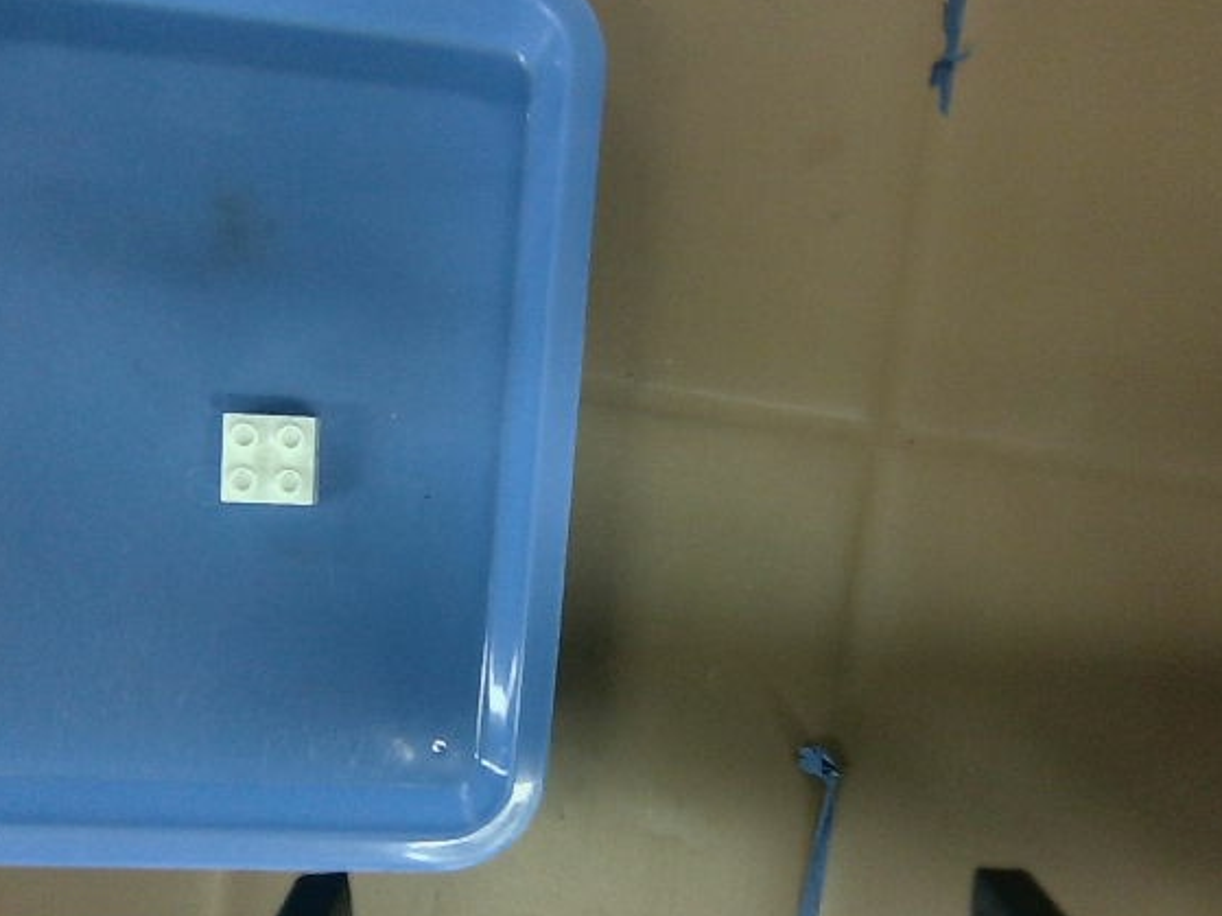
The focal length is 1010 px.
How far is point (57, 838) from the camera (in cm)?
37.3
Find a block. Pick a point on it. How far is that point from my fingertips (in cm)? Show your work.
Where the fingertips would meet: at (665, 883), depth ≈ 16.0 cm
Block: at (267, 449), depth ≈ 38.6 cm
Ahead = object depth − fingertip depth = 38.6 − 16.0 = 22.6 cm
Right of the fingertips ≈ -13.4 cm
Down from the fingertips ≈ -8.4 cm
Total distance = √(ahead² + right² + down²) = √(22.6² + (-13.4)² + (-8.4)²) = 27.6 cm
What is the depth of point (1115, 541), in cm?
46.1
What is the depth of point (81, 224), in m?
0.383
